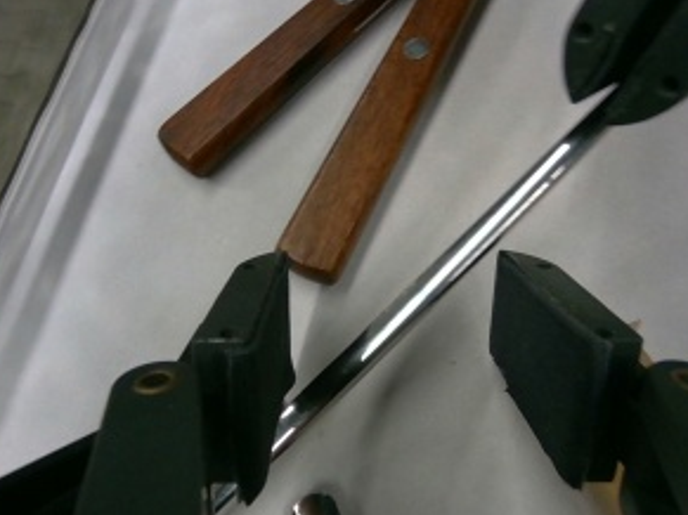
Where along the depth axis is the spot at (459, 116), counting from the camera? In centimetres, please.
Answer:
13.1
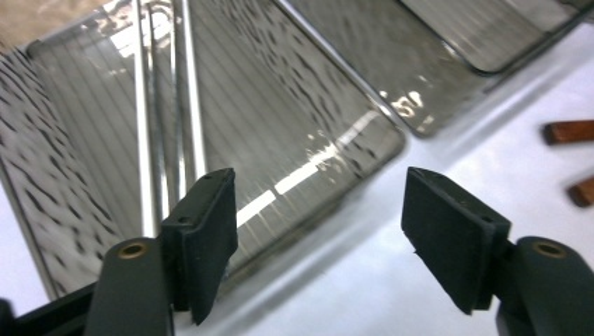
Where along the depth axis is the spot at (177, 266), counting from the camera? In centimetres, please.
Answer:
6.8
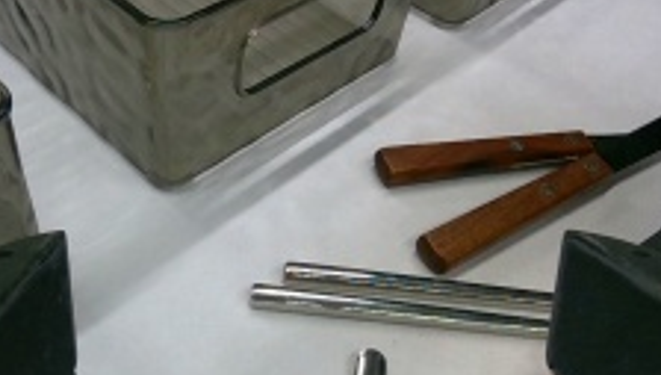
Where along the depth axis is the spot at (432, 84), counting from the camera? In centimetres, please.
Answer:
31.9
